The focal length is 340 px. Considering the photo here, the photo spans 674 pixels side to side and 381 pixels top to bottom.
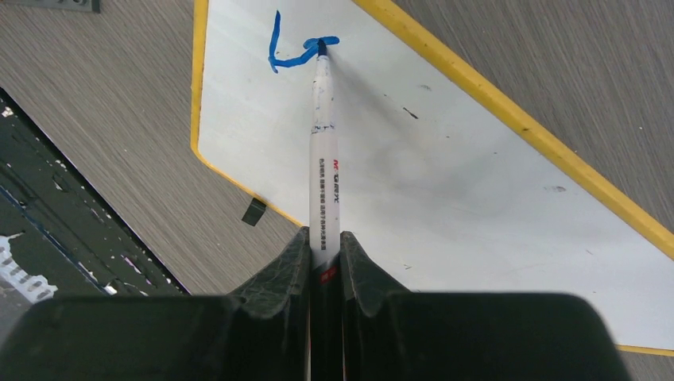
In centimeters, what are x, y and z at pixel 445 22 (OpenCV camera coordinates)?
(9.0, -13.8, 27.4)

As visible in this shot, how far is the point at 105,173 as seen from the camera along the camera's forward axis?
302 mm

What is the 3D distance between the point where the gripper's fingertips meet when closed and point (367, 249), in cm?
13.0

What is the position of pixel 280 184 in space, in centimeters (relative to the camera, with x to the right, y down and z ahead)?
(-3.7, -0.7, 24.7)

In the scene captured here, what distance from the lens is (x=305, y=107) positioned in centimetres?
16.0

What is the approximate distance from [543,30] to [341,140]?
0.227 m

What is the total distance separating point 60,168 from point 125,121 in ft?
0.248

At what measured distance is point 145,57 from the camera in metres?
0.276

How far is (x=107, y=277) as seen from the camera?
33.0 centimetres

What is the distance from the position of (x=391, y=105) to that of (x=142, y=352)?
121 millimetres

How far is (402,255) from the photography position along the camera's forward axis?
0.251 meters

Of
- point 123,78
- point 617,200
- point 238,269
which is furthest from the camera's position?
point 238,269

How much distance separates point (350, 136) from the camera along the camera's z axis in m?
0.162

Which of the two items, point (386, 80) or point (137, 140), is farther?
point (137, 140)

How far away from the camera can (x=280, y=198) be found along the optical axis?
27.0cm

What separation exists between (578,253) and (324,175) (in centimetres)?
12.5

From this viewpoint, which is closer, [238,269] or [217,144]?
[217,144]

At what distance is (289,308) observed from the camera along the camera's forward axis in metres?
0.067

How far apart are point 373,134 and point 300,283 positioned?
8.6cm

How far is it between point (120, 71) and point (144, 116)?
3.8 centimetres

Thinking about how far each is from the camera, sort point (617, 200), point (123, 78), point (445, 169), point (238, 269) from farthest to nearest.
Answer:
point (238, 269) > point (123, 78) > point (445, 169) > point (617, 200)

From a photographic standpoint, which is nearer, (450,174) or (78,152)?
(450,174)

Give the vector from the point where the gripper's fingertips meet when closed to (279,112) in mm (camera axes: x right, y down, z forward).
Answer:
(-24, -60, 24)

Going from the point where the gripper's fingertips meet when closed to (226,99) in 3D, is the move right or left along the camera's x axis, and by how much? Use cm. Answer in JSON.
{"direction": "left", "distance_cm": 5.5}

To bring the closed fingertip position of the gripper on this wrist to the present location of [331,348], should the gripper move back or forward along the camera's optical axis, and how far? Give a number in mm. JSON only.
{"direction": "back", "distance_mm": 46}

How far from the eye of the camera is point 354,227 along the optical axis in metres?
0.249

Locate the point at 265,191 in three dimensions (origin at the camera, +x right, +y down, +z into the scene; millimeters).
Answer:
(-54, -2, 273)
